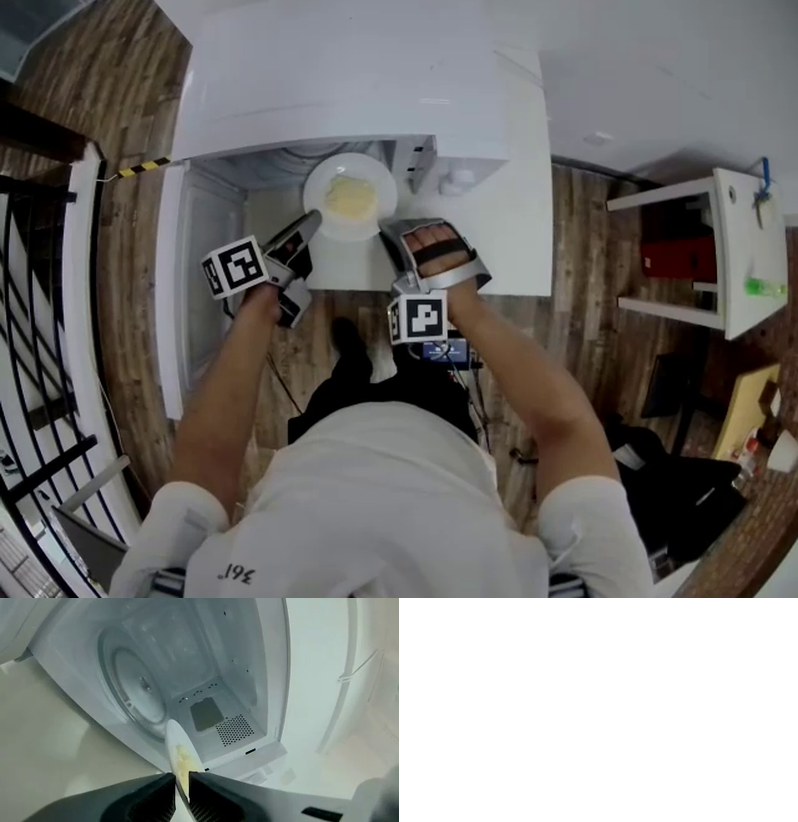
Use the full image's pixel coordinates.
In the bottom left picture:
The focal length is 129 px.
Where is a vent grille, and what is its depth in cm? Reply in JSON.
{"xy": [235, 730], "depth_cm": 25.6}
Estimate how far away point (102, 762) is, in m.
0.147
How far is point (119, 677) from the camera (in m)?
0.169
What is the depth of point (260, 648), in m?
0.120
